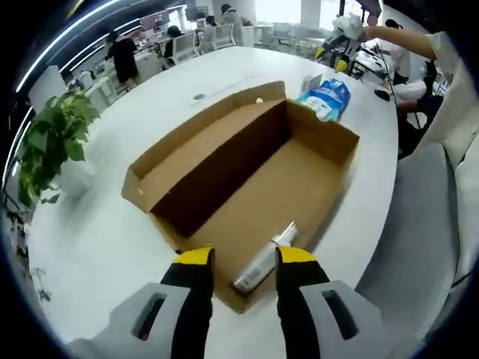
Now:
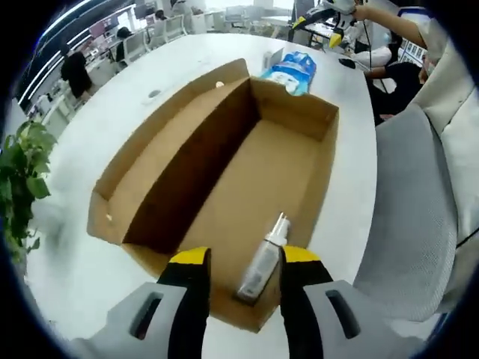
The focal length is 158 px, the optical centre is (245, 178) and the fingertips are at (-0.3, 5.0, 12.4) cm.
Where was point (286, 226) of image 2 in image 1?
[293, 233]
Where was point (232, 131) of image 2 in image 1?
[263, 144]
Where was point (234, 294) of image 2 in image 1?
[232, 283]
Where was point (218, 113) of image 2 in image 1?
[253, 126]
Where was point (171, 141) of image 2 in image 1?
[207, 143]
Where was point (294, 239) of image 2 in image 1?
[298, 244]
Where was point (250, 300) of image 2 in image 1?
[245, 291]
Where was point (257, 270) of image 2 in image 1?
[257, 265]
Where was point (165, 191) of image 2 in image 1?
[193, 184]
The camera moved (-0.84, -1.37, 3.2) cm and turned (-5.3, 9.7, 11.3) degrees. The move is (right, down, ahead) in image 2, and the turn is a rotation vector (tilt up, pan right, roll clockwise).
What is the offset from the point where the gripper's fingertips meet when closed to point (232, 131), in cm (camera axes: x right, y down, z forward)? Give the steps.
In image 1: (263, 144)
Lens distortion: small
Without the rotation = (263, 144) rotated by (5.3, -9.7, -11.3) degrees = (228, 128)
Shift in x = 228 - 232 = -4 px, too small to triangulate
Estimated depth ≈ 24.5 cm
Right of the camera ≈ -2.1 cm
Down from the camera ≈ -7.5 cm
From the fingertips = (right, down, depth) - fingertips = (-2.1, -7.5, 24.5) - (-0.3, 5.0, 12.4) = (-1.8, -12.5, 12.1) cm
Between the fingers? no
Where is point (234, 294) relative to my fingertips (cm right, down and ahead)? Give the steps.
In image 1: (232, 283)
Lens distortion: too large to triangulate
Estimated depth ≈ 15.9 cm
Right of the camera ≈ -1.3 cm
Down from the camera ≈ 14.6 cm
From the fingertips = (right, down, depth) - fingertips = (-1.3, 14.6, 15.9) - (-0.3, 5.0, 12.4) = (-1.0, 9.6, 3.5) cm
Between the fingers? no
